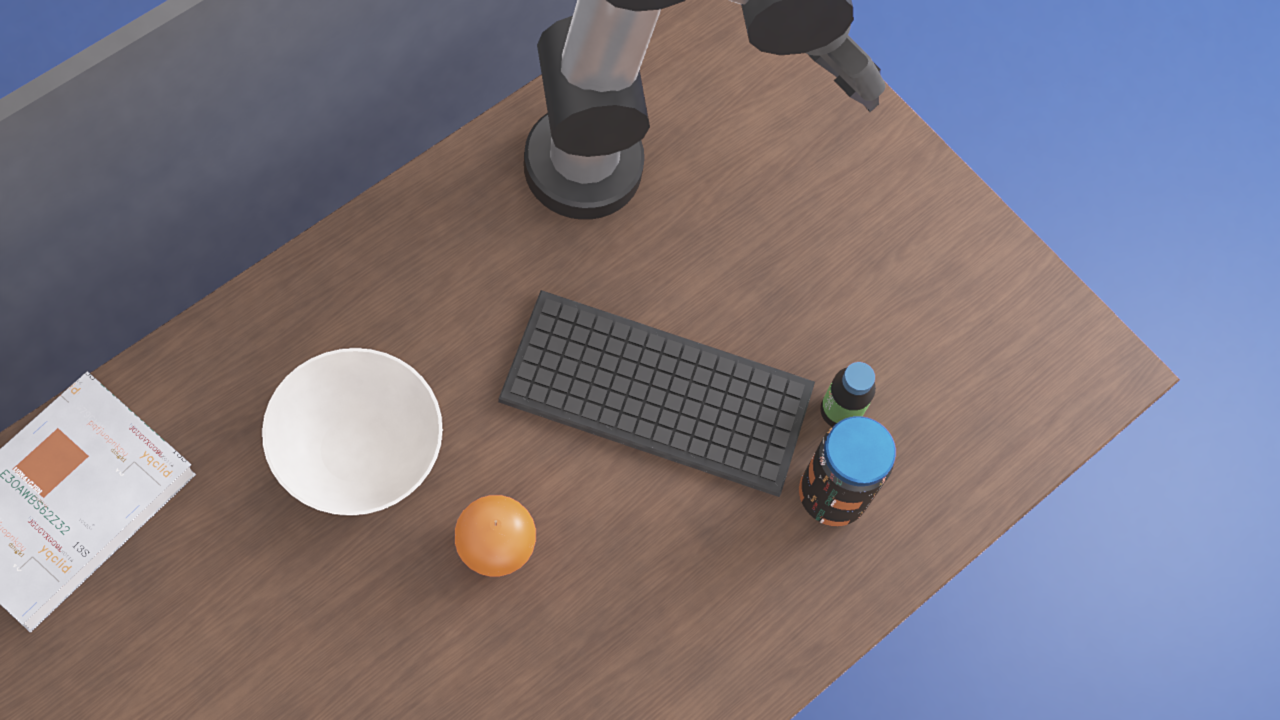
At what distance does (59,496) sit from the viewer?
5.282 ft

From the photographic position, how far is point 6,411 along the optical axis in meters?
1.972

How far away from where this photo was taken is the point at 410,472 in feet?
5.455

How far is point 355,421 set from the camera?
169.5 centimetres

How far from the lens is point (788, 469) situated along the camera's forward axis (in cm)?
170.9

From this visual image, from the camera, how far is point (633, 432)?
1.707 meters

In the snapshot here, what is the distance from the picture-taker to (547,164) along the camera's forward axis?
70.61 inches

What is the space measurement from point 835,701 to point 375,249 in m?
1.117

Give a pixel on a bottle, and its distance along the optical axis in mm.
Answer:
[848,393], 1676 mm

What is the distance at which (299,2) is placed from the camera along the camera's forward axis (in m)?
1.732

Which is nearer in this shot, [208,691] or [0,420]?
[208,691]

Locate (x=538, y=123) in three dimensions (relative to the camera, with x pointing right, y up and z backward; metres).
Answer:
(-0.109, 0.254, -1.812)

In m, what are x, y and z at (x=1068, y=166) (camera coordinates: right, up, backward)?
(0.738, 0.333, -2.908)

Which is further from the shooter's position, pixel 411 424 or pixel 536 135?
pixel 536 135

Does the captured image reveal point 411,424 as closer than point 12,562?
No

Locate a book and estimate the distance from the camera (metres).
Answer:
[76, 495], 1.612 metres

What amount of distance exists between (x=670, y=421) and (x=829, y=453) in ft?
0.639

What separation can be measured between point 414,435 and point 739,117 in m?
0.520

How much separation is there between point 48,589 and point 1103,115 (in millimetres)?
2044
